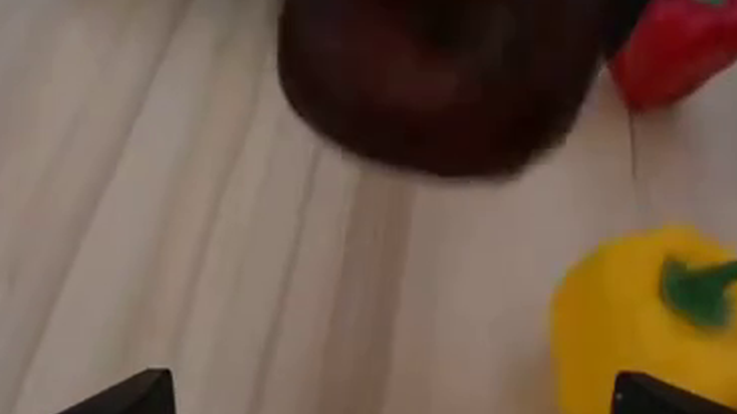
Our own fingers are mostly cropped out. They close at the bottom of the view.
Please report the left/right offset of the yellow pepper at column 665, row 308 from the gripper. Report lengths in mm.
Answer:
Approximately 91 millimetres right.
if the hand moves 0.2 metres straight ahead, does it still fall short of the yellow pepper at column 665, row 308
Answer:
no
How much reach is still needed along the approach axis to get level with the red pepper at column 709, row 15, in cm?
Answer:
22.6 centimetres along the approach axis.
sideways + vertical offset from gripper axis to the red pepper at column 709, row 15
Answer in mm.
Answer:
Go 157 millimetres right and 74 millimetres up.
